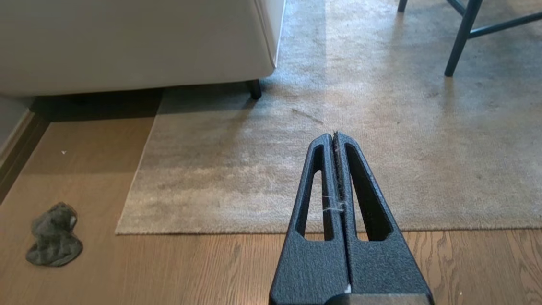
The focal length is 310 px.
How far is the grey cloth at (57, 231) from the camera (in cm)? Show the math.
Physical span: about 17.1 cm
Edges: (51, 266), (63, 202)
Span in the image = sqrt((63 - 51)^2 + (266 - 202)^2) = 65 px
Depth = focal length * physical span / span in the image = 310 * 17.1 / 65 = 81.6 cm
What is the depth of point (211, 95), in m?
1.036
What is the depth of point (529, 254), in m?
0.687
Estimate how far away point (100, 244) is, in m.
0.813
